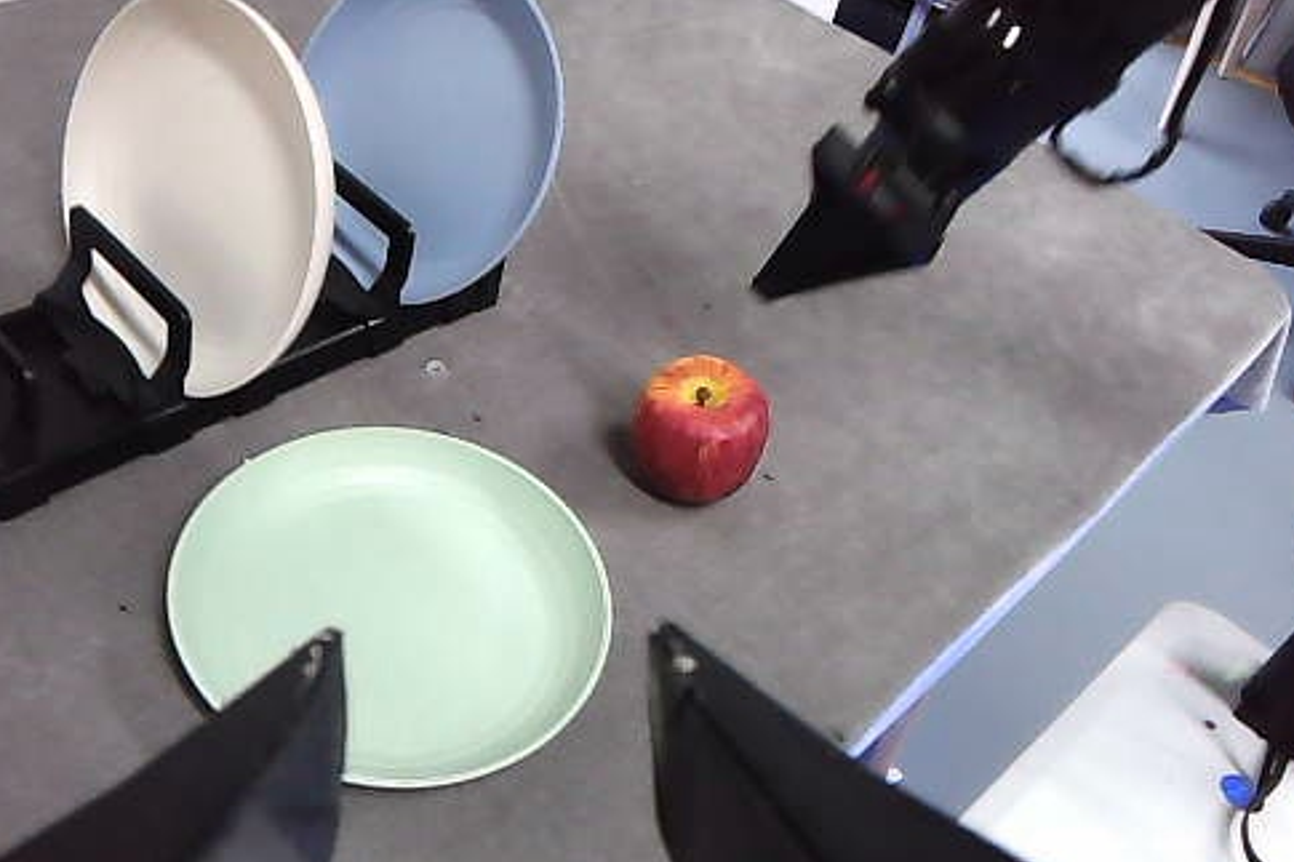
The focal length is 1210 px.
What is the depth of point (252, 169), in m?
0.599
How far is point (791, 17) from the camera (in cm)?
110.3
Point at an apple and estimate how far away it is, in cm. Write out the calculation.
Pixel: (703, 414)
Opposite edges: (676, 500), (723, 361)
Size in the image = sqrt((723 - 676)**2 + (500 - 361)**2) = 147 px
Physical size ~ 7.7 cm
Distance from the camera = focal length * physical size / size in the image = 1210 * 7.7 / 147 = 63.4 cm
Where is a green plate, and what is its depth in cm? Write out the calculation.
Pixel: (417, 543)
Opposite edges: (207, 497), (580, 705)
Size in the image = sqrt((580 - 207)**2 + (705 - 497)**2) = 427 px
Physical size ~ 19.8 cm
Distance from the camera = focal length * physical size / size in the image = 1210 * 19.8 / 427 = 56.1 cm
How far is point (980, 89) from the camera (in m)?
0.503
